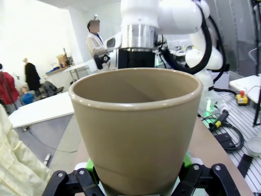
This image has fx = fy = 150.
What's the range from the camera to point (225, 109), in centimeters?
78.2cm or so.
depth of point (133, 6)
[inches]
Estimated at 10.4in.
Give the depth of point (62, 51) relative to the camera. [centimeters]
Depth: 407.5cm.
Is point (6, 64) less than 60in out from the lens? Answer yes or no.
No
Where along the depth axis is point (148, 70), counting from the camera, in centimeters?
It's roughly 12.2cm from the lens.
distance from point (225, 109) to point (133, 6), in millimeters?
About 821mm, straight-line.
